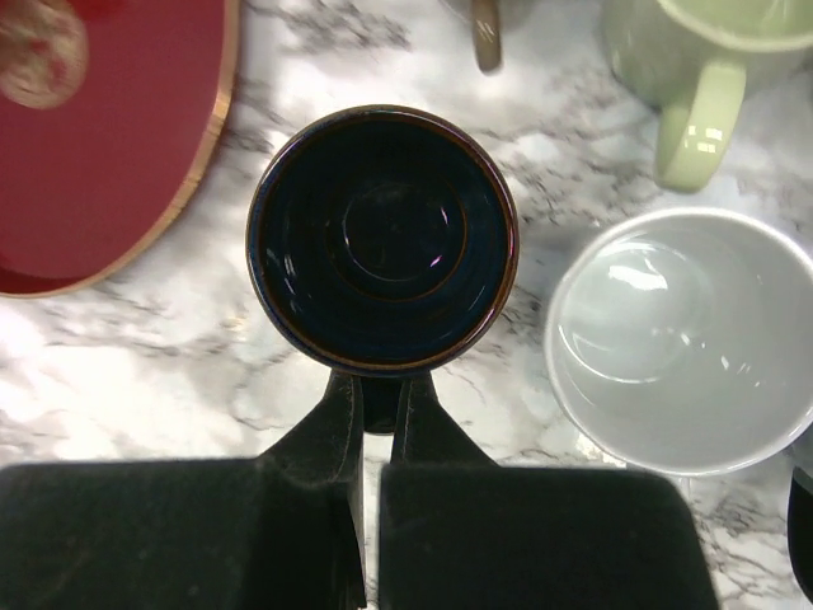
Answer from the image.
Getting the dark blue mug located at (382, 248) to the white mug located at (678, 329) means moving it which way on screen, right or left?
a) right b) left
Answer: a
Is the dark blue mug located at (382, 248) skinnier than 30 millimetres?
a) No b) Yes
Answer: a
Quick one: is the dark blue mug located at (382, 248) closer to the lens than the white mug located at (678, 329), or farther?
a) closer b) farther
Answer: a
